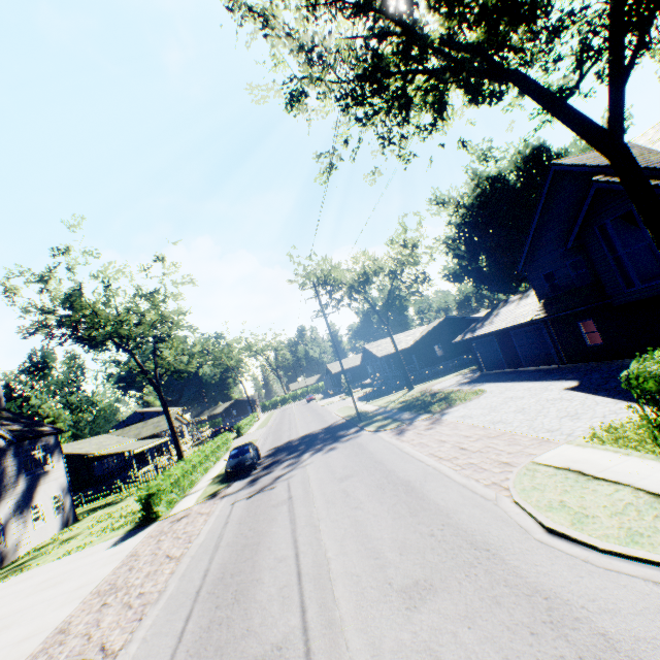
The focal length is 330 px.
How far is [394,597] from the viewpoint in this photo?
6.19 m

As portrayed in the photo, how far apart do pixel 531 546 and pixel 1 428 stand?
28476 mm

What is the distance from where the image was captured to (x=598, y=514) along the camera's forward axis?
641cm

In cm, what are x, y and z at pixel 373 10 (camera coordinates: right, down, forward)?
(112, -813, 841)

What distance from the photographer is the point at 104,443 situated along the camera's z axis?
4181cm

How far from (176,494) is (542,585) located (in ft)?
67.0

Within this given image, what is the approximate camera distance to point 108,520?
21625mm

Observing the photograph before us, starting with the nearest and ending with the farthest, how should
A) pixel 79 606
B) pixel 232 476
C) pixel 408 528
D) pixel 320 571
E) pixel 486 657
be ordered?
pixel 486 657
pixel 320 571
pixel 408 528
pixel 79 606
pixel 232 476

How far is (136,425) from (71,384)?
3925 cm

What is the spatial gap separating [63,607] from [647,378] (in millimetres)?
17788

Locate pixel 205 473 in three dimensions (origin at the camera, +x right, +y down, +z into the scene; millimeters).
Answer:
(-9632, 11150, 25578)

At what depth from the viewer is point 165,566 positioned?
11023 millimetres

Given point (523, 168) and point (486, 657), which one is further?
point (523, 168)

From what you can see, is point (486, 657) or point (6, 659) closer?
point (486, 657)

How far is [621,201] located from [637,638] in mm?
16978

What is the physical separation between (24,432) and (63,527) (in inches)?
292

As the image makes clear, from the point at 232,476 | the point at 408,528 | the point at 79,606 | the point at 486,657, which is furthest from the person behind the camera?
the point at 232,476

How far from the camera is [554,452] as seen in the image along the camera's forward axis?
9641 millimetres

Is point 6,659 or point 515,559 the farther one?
point 6,659

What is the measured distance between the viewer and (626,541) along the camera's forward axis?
18.1ft

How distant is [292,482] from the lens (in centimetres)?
1599

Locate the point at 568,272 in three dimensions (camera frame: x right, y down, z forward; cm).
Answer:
(1410, -338, 1948)

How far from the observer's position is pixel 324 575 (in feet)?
24.9
